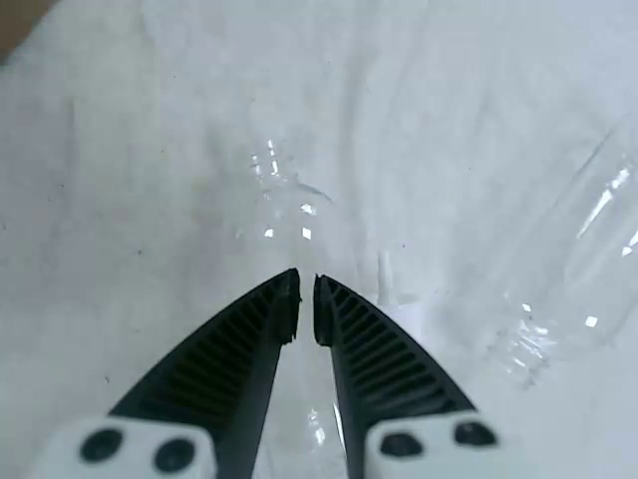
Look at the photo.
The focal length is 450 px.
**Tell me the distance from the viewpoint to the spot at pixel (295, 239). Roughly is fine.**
17 centimeters

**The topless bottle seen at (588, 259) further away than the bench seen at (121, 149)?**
Yep

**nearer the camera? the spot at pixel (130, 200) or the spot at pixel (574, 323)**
The spot at pixel (130, 200)

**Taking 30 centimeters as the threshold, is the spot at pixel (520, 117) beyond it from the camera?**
Nope

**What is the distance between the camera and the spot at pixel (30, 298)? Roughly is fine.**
16 centimeters

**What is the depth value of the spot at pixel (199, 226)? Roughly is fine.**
17 centimeters

